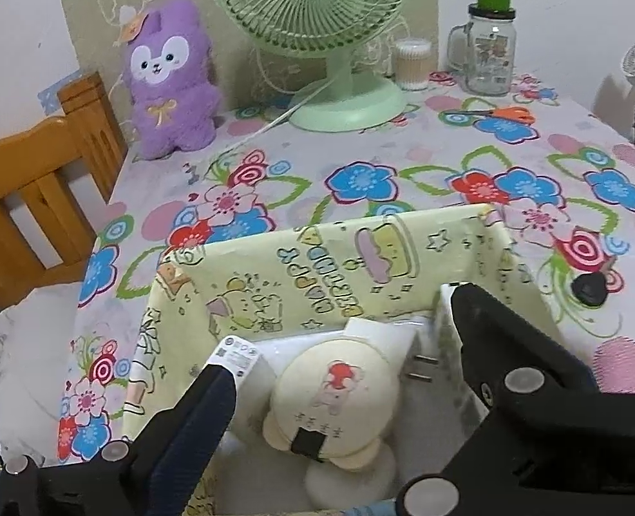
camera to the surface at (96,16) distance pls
The depth is 17.9 inches.
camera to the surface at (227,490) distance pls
The depth is 8.1 inches.
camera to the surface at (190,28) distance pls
The depth is 18.4 inches.
